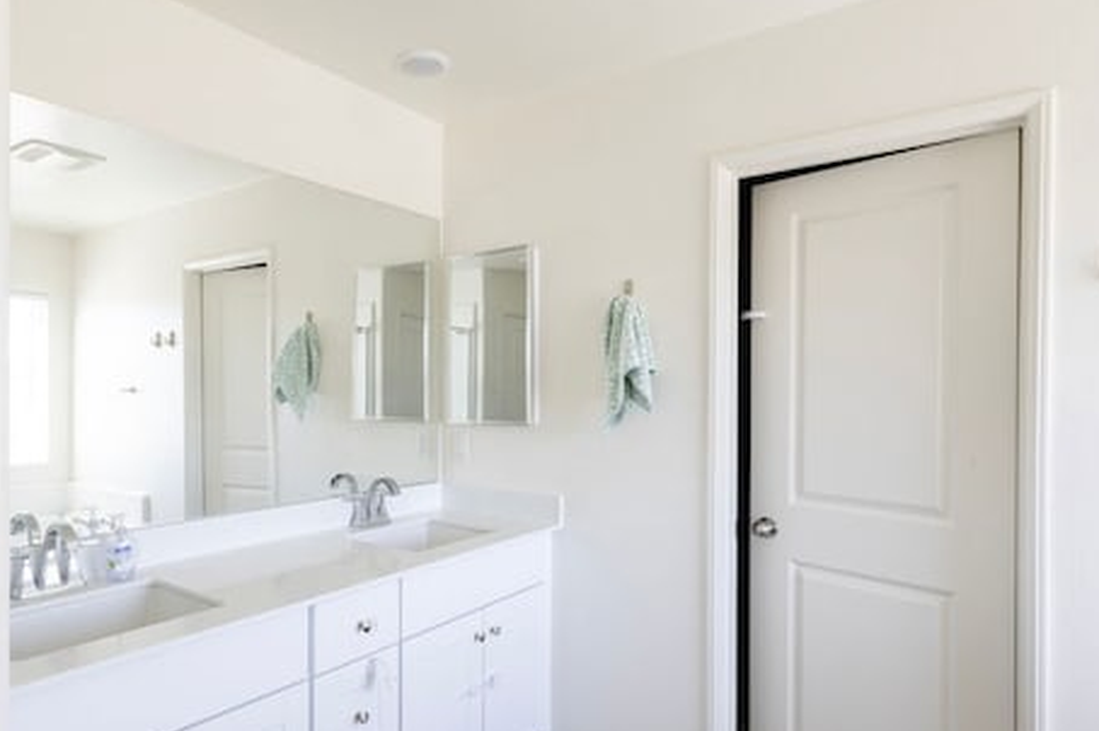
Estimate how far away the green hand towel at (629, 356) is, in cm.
217.6
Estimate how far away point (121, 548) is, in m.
1.746
